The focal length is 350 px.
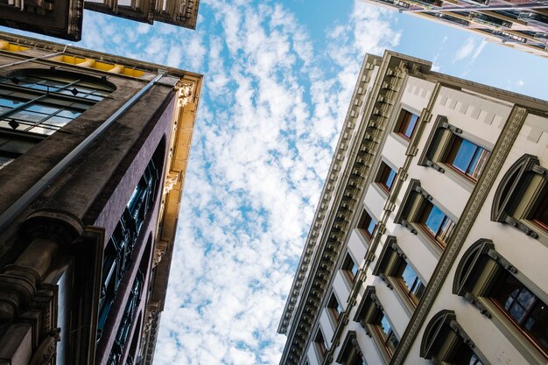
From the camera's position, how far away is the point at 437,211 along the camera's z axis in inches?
593

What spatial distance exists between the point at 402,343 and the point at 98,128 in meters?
14.4

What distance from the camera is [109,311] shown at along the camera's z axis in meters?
17.0

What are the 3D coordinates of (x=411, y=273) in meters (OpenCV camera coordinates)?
(6.11, 4.06, 15.72)

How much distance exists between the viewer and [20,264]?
6.70m

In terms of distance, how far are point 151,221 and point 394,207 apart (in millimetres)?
14606

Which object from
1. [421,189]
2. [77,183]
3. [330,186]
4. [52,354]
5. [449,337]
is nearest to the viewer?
[52,354]

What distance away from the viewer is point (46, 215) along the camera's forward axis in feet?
24.6

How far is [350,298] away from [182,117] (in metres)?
16.7

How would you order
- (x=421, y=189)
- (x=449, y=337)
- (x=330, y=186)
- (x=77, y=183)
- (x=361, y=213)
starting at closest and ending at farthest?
(x=77, y=183) → (x=449, y=337) → (x=421, y=189) → (x=361, y=213) → (x=330, y=186)

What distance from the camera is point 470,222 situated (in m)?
12.5

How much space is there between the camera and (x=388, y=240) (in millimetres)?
17062

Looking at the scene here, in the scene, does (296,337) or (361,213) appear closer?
(361,213)

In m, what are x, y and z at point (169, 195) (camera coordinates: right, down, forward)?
(-8.63, 1.08, 29.06)

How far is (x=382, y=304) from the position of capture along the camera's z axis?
1653 centimetres

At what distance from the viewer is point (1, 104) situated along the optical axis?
13.1 m

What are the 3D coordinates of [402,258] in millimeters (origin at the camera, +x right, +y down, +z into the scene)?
(5973, 3547, 16406)

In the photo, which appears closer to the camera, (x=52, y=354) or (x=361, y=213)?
(x=52, y=354)

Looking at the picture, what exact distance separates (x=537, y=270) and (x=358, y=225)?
12.2 m

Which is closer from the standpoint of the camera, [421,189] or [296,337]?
[421,189]

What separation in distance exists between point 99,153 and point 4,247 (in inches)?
196

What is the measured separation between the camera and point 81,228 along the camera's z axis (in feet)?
25.3

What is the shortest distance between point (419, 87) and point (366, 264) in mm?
9772
